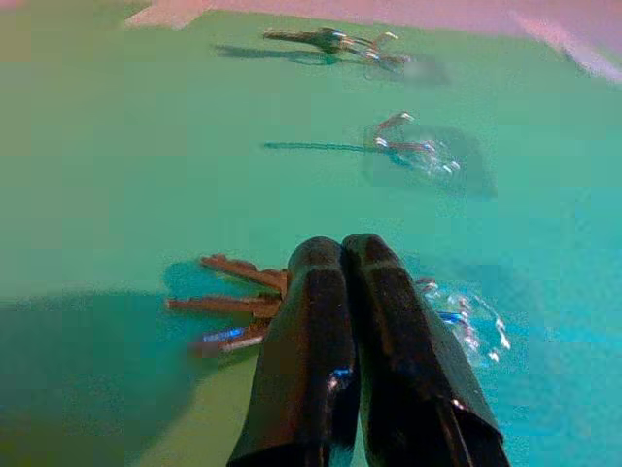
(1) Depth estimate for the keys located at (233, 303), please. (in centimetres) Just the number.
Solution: 11.9
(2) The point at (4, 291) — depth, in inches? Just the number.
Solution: 4.8
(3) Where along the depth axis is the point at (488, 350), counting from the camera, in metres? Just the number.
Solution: 0.119
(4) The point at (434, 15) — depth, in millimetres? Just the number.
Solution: 336
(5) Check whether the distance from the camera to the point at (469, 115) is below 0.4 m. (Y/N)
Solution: Y.
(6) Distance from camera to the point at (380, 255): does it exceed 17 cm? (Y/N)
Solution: N.
